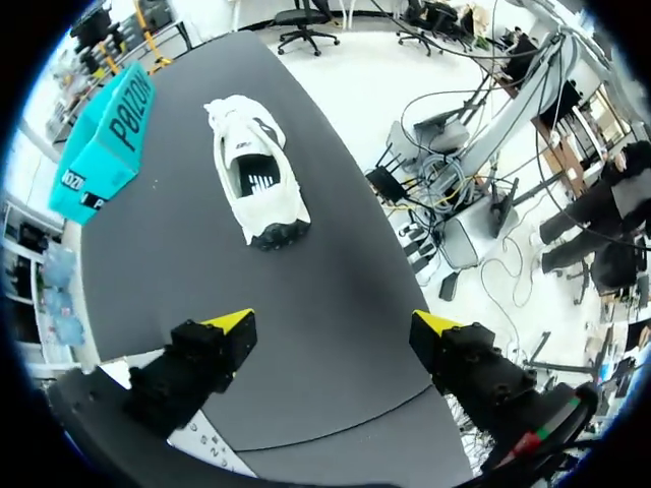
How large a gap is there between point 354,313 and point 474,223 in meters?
0.807

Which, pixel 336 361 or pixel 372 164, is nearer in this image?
pixel 336 361

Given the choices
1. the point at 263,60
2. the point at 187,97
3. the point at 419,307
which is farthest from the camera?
the point at 263,60

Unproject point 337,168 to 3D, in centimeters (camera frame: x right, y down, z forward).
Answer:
(1.0, -11.1, 32.3)

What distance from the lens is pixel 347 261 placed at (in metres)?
0.288

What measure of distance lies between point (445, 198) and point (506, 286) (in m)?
0.811

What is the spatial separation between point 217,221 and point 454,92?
2368 millimetres

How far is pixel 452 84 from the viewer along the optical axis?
1.556m

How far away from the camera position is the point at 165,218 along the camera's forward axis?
0.290 meters

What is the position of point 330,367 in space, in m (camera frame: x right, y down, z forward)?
(-0.001, 0.172, 0.251)

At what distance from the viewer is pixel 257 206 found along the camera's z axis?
0.659 ft

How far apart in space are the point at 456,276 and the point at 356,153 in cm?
86.3

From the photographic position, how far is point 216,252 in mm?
281

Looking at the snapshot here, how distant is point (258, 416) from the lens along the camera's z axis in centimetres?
22.2

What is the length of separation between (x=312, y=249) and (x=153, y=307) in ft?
0.955

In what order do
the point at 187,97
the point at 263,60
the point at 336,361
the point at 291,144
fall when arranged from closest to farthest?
the point at 336,361 → the point at 291,144 → the point at 187,97 → the point at 263,60

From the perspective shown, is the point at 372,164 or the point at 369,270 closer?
the point at 369,270

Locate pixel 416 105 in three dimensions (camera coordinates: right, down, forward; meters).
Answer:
(0.696, -1.084, 1.388)

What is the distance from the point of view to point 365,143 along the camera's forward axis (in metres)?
1.239

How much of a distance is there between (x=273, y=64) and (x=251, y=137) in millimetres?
368

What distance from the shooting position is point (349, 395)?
0.787ft

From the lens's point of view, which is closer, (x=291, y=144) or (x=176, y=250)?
(x=176, y=250)

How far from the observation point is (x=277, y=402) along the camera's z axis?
232mm
